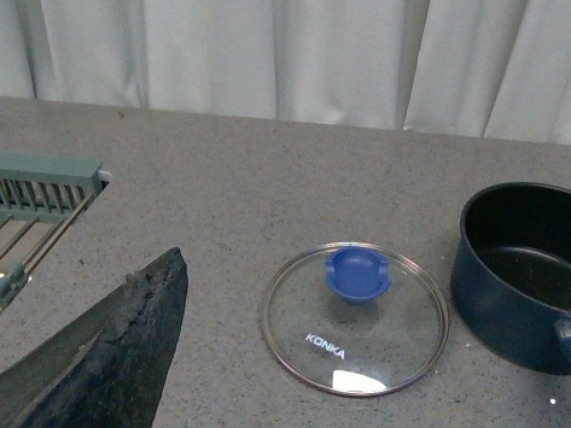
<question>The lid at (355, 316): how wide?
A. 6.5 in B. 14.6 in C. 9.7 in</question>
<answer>A</answer>
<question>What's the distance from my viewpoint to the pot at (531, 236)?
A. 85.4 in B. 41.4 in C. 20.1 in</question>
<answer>C</answer>
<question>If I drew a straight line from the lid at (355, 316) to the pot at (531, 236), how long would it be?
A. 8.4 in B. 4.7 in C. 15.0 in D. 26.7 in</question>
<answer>A</answer>
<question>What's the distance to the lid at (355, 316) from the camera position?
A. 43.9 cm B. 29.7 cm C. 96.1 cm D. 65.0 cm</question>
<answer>A</answer>
